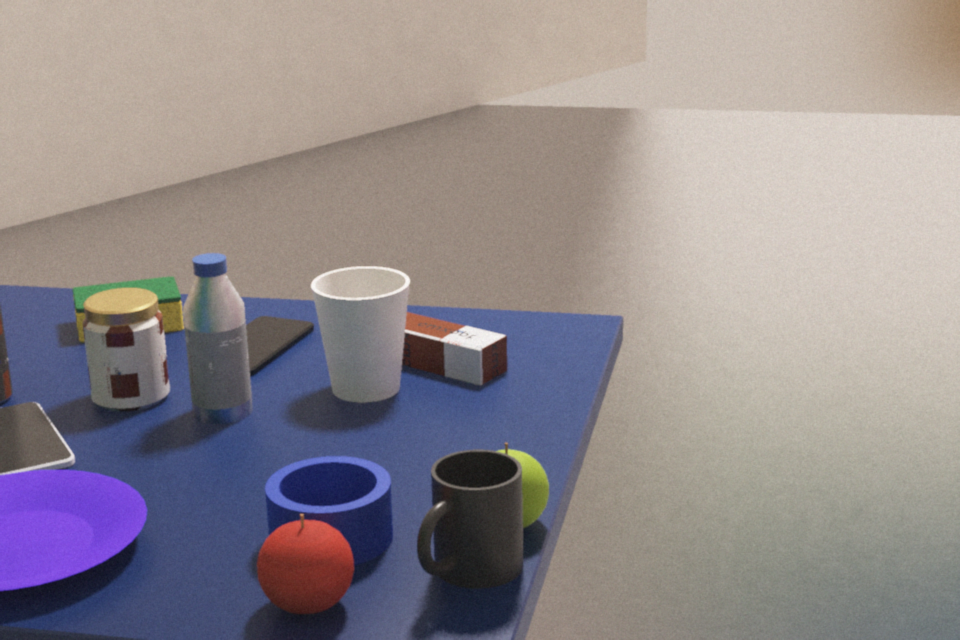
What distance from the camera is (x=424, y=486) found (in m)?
1.324

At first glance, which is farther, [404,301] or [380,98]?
[380,98]

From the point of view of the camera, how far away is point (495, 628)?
1114 millimetres

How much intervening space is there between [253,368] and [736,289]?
8.142 ft

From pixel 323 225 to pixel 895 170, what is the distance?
5.826ft

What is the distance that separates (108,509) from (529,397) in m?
0.417

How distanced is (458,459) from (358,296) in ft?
1.216

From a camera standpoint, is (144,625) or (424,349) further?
(424,349)

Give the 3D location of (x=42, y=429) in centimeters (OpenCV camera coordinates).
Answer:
(-39.6, 9.9, 143.0)

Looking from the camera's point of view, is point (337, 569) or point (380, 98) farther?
point (380, 98)

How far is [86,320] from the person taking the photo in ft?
4.829

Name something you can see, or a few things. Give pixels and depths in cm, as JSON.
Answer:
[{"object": "cup", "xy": [362, 330], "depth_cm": 145.5}]

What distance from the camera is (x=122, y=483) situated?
129.7 centimetres

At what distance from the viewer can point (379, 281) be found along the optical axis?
1523 mm

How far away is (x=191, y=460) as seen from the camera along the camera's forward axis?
1.381m

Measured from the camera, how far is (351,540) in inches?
47.00

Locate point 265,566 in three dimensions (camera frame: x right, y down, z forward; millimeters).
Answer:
(-152, 174, 1115)

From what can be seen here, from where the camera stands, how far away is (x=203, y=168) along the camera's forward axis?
497.1cm
